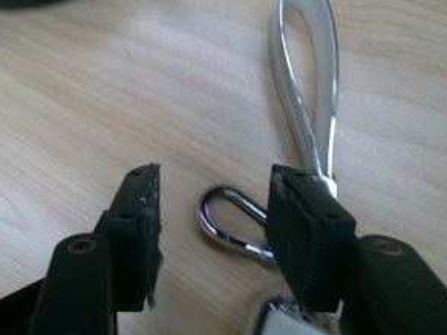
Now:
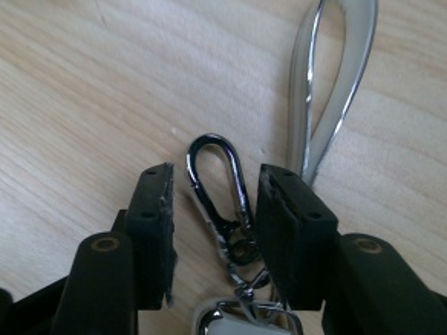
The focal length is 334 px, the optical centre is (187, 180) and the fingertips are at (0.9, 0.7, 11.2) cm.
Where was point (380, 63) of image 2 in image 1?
[380, 68]
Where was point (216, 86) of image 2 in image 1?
[231, 102]
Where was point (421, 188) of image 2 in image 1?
[432, 180]
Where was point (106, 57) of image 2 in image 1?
[133, 86]
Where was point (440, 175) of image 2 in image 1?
out of view
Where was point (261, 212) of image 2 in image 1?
[273, 213]
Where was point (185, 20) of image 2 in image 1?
[199, 48]
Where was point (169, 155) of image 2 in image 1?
[193, 166]
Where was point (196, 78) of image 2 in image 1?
[213, 97]
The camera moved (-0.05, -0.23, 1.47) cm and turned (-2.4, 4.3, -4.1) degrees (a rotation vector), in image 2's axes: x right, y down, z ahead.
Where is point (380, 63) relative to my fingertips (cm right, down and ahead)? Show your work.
Same point in image 1: (380, 68)
Lens distortion: small
Corrected for the turn = (380, 68) rotated by (2.4, -4.3, 4.1) degrees = (358, 70)
Disparity in x = 358 − 380 = -22 px
Pixels from centre = 358 − 187 = 171 px
Depth = (focal length × move right − pixels from centre × move ahead) ÷ disparity = (334 × (-0.05) − 171 × 1.47) ÷ (-22) = (-16.7 − 251.37) ÷ (-22) = -268.07 ÷ (-22) = 12.2 cm
Right of the camera = (x − centre x) × depth ÷ focal length = (380 − 187) × 12.2 ÷ 334 = 7.0 cm
Down from the camera = (y − centre y) × depth ÷ focal length = (63 − 180) × 12.2 ÷ 334 = -4.3 cm
From the fingertips = (right, down, depth) − fingertips = (7.0, -4.3, 12.2) − (0.9, 0.7, 11.2) = (6.1, -5.0, 1.0) cm
Between the fingers? no
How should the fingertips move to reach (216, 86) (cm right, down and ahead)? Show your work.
Same point in image 1: (231, 102)
Lens distortion: small
Corrected for the turn = (231, 102) rotated by (2.4, -4.3, 4.1) degrees = (212, 90)
Disparity in x = 212 − 216 = -4 px, too small to triangulate
Estimated depth ≈ 12.0 cm
Right of the camera = (x − centre x) × depth ÷ focal length = (216 − 187) × 12.0 ÷ 334 = 1.0 cm
Down from the camera = (y − centre y) × depth ÷ focal length = (86 − 180) × 12.0 ÷ 334 = -3.4 cm
From the fingertips = (right, down, depth) − fingertips = (1.0, -3.4, 12.0) − (0.9, 0.7, 11.2) = (0.1, -4.1, 0.8) cm
Between the fingers? no
